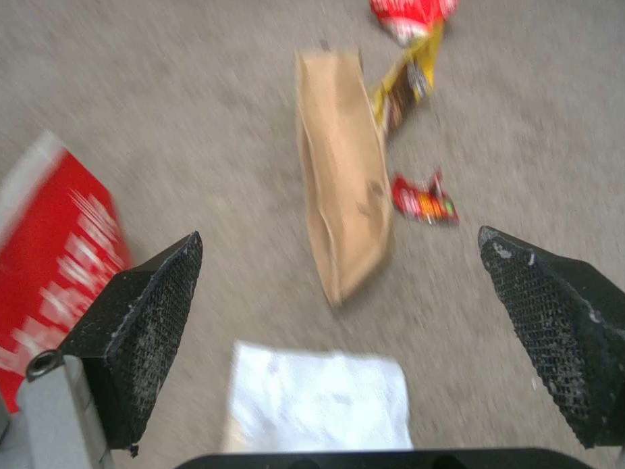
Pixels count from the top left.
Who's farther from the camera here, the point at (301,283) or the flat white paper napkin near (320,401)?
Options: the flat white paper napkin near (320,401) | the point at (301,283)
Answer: the point at (301,283)
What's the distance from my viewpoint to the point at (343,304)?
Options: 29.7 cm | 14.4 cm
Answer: 29.7 cm
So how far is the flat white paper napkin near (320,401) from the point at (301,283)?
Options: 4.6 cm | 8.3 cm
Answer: 8.3 cm
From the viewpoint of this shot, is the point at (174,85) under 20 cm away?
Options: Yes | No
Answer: No
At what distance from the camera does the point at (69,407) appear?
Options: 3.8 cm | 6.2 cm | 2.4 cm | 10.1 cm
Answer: 6.2 cm
